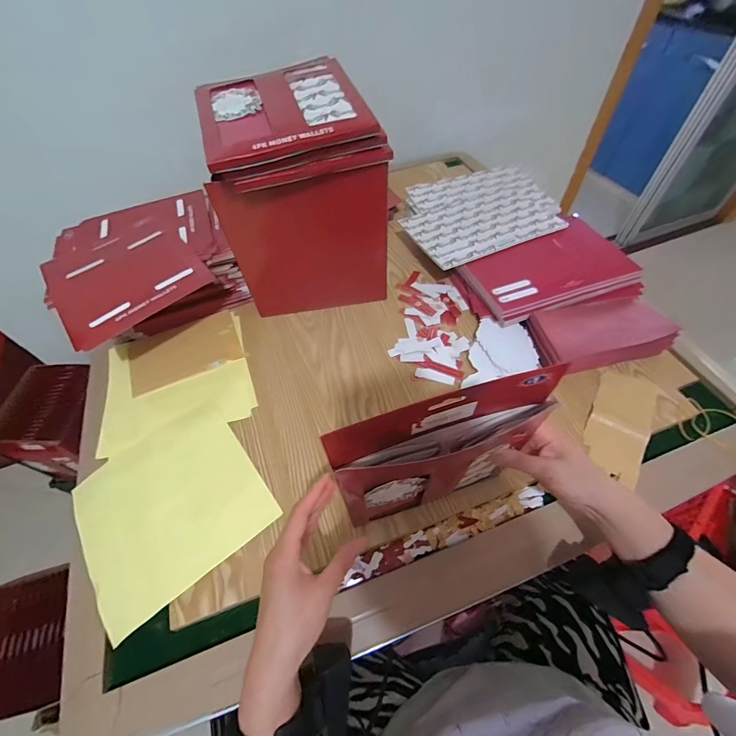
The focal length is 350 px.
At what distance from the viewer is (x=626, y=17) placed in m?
0.794

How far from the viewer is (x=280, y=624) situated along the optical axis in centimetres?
26.4

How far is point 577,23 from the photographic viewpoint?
830mm

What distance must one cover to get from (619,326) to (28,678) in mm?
1053

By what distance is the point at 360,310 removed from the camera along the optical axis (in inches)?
23.94

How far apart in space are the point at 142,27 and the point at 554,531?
153.7 centimetres

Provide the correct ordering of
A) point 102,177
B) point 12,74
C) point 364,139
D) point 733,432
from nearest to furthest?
point 364,139
point 733,432
point 12,74
point 102,177

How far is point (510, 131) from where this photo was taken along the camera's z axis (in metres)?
1.057

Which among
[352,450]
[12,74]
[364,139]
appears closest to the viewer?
[352,450]

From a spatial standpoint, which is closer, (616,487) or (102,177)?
(616,487)

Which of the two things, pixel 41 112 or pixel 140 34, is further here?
pixel 140 34

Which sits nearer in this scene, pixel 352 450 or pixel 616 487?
pixel 352 450

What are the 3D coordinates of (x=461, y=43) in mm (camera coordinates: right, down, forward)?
(262, -910, 985)

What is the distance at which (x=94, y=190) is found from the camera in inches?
35.34

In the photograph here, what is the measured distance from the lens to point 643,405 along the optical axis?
472mm

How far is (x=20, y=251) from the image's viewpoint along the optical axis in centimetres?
81.0

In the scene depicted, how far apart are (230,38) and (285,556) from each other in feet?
4.720

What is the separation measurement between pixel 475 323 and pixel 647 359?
24.5cm

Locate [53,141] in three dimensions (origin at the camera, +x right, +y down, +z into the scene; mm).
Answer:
(-726, -521, 811)

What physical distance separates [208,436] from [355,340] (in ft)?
0.850

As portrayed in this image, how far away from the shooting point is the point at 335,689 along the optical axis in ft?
0.984

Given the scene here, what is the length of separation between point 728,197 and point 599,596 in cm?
204.8

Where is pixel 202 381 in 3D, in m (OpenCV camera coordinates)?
(-0.251, 0.021, 0.535)
